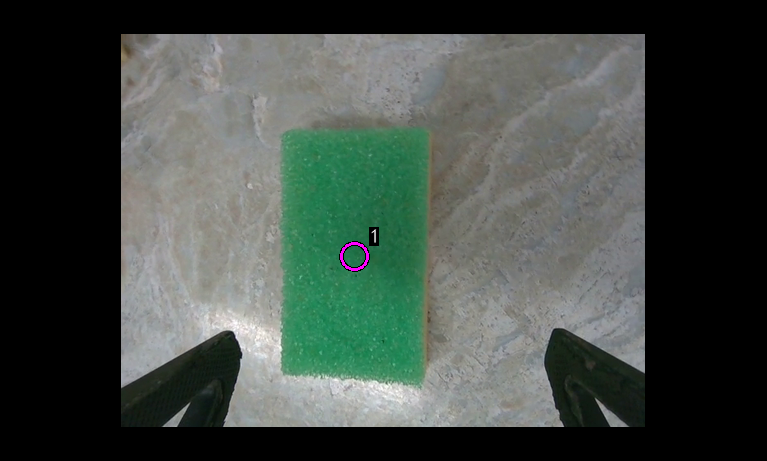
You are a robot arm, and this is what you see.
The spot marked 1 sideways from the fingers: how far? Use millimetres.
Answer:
17 millimeters left.
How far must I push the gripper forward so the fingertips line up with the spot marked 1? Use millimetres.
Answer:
56 millimeters.
